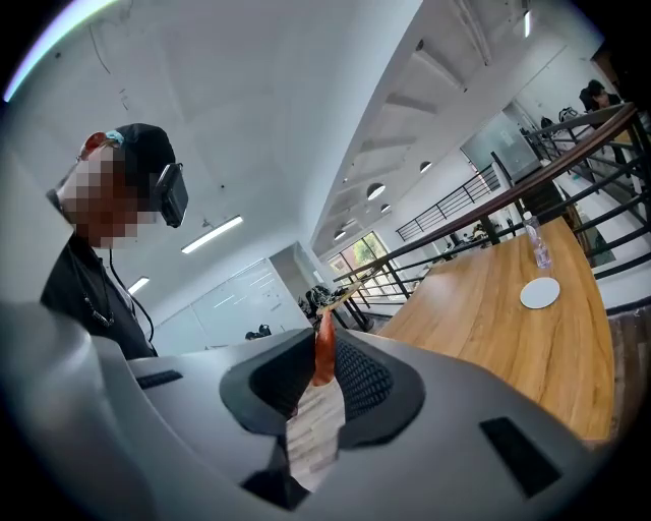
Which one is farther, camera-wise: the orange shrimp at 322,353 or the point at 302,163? point at 302,163
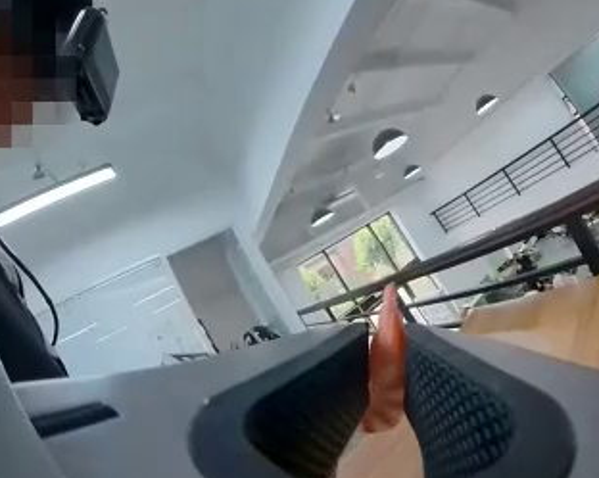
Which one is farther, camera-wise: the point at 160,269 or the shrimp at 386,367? point at 160,269
